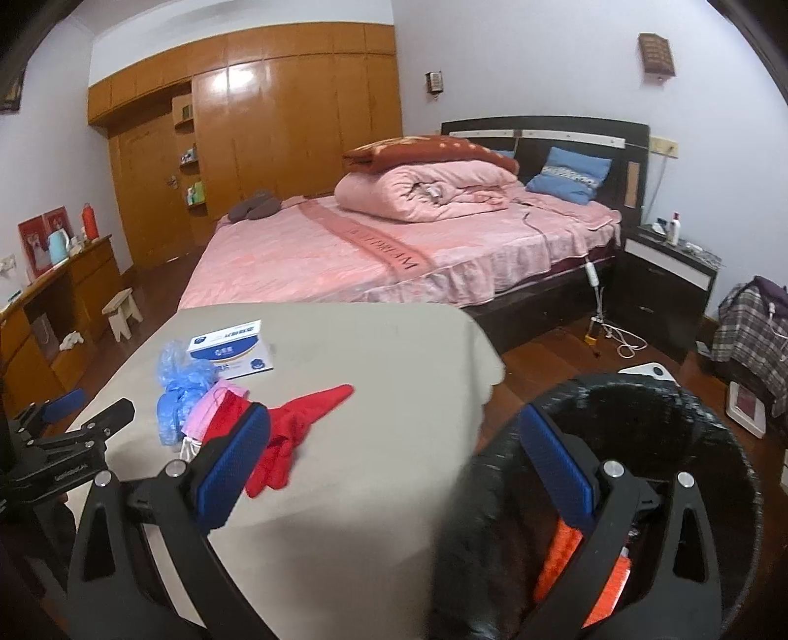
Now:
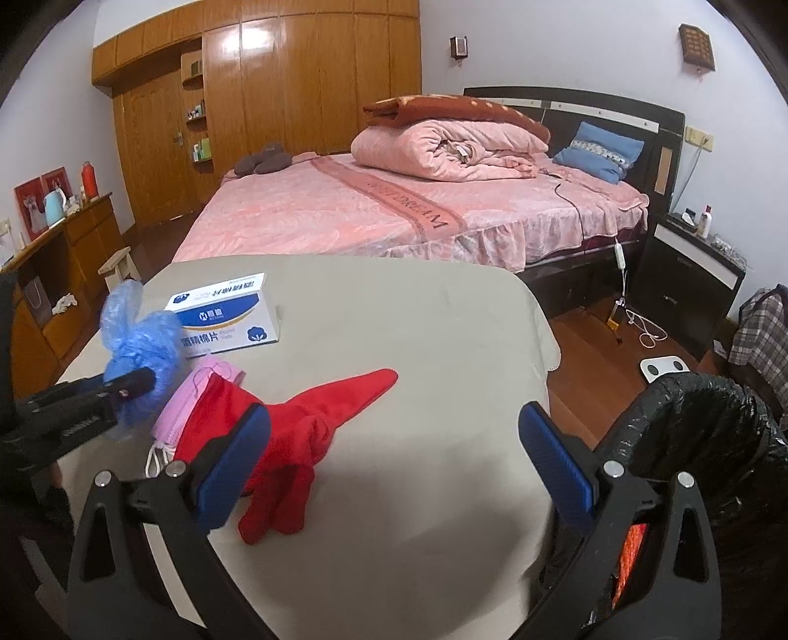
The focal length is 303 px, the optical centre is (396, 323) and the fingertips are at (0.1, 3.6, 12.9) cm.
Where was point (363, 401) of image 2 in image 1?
[330, 405]
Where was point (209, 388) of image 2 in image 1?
[225, 400]
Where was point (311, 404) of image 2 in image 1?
[295, 408]
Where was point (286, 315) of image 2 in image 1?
[278, 350]
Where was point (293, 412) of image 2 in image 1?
[281, 412]
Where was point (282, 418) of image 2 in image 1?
[275, 417]
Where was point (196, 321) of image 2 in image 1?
[213, 356]
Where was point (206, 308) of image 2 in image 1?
[220, 347]
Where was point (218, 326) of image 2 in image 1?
[229, 359]
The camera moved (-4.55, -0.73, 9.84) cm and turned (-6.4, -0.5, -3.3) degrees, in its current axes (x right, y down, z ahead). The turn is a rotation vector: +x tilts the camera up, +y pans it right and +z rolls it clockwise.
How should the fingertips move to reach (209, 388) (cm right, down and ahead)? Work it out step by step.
Same point in image 1: (225, 400)
Lens distortion: too large to triangulate
Estimated depth ≈ 18.8 cm
Right of the camera ≈ -13.8 cm
Down from the camera ≈ 4.8 cm
Offset = (right, down, depth) − fingertips = (-13.8, 4.8, 18.8) − (0.1, 3.6, 12.9) = (-13.9, 1.2, 5.9) cm
Between the fingers? no
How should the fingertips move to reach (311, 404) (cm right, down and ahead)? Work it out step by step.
Same point in image 1: (295, 408)
Lens distortion: too large to triangulate
Estimated depth ≈ 19.3 cm
Right of the camera ≈ -5.7 cm
Down from the camera ≈ 5.5 cm
Offset = (right, down, depth) − fingertips = (-5.7, 5.5, 19.3) − (0.1, 3.6, 12.9) = (-5.8, 1.9, 6.4) cm
Between the fingers? no
